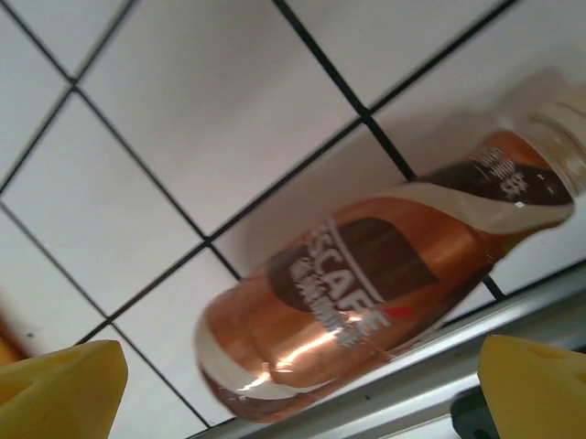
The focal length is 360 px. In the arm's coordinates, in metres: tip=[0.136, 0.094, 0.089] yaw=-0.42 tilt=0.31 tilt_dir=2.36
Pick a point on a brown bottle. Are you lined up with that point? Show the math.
Brown bottle: pixel (366, 275)
Spot straight below the gripper: (322, 303)
Gap right in the image ≈ 0.012 m
Gap up in the image ≈ 0.009 m
Image right, in the arm's axes = (cos(yaw), sin(yaw)) = (cos(-0.42), sin(-0.42)) = (0.913, -0.408)
Image up, in the arm's axes = (-sin(yaw), cos(yaw)) = (0.408, 0.913)
Move = gap right × image right + gap up × image up = 0.012 × (0.913, -0.408) + 0.009 × (0.408, 0.913) = (0.015, 0.003) m
Target = tip + move = (0.136, 0.094) + (0.015, 0.003) = (0.151, 0.097) m
Length of the move = √(0.015² + 0.003²) = 0.015 m
Lined up (within 0.02 m)? 0.015 < 0.02, so yes
